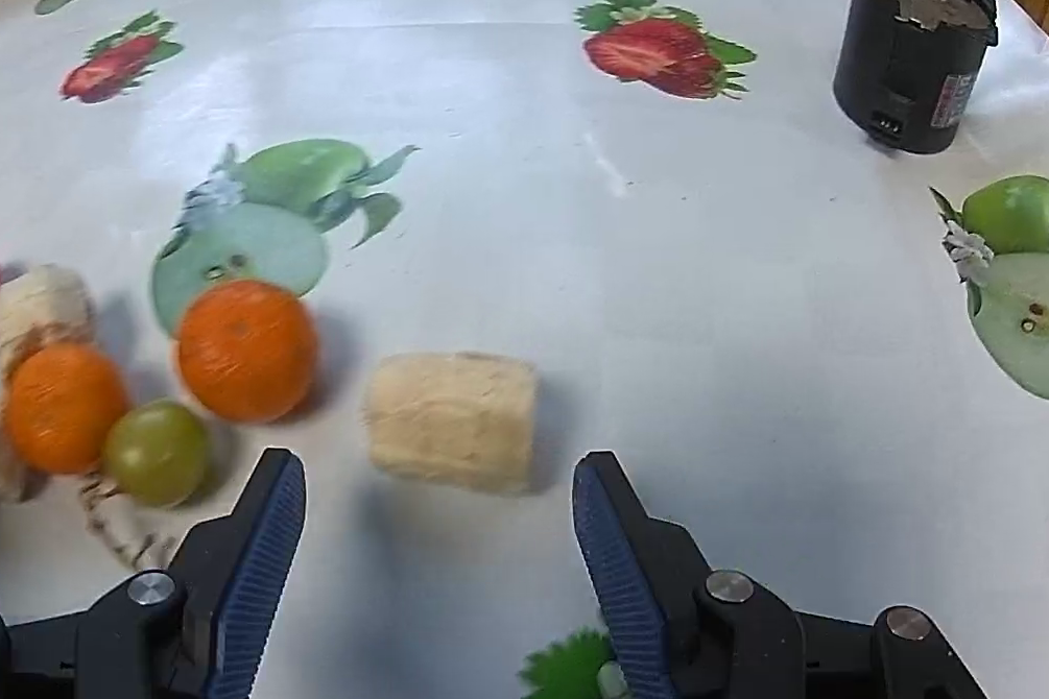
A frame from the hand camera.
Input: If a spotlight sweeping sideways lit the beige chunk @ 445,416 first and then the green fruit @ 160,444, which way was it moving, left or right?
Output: left
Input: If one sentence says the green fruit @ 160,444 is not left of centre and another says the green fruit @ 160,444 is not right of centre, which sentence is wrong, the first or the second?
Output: the first
